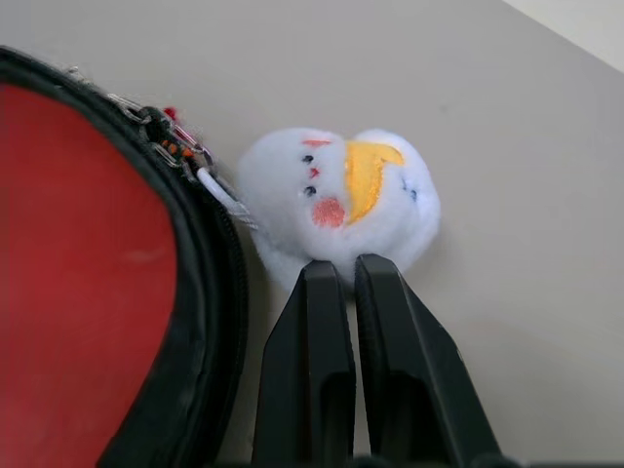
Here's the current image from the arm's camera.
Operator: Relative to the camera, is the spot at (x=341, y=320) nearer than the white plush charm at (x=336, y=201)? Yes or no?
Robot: Yes.
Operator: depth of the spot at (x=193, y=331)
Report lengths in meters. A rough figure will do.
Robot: Approx. 0.11 m.
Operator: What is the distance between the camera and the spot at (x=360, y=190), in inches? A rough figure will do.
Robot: Approx. 4 in.
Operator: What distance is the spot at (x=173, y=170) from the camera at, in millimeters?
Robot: Approx. 122 mm.
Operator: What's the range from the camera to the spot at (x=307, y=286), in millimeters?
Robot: Approx. 76 mm.
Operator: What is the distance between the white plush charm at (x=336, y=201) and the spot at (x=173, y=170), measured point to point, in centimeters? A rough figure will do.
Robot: Approx. 6 cm.
